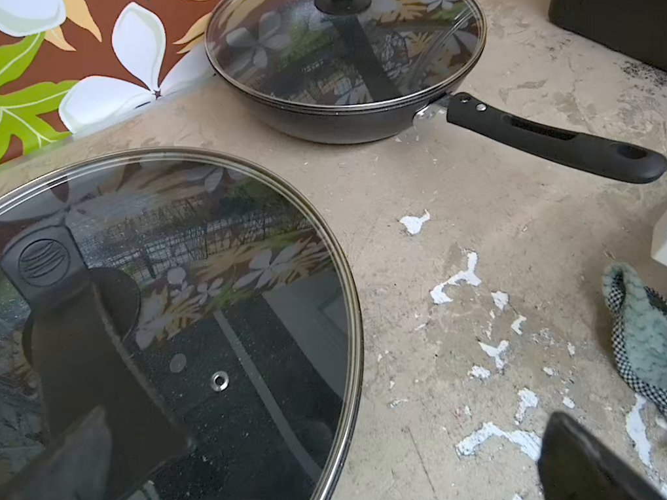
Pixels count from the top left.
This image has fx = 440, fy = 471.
**Question:** Which side of centre would the pan handle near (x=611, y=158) appear on in a copy of this photo wrongly mirrored left-to-right once, right or left?
**Answer:** Left.

**Question:** In the camera view, is neither 'the gripper is left of the pan handle' nor 'the pan handle is right of the gripper' false?
**Answer:** Yes.

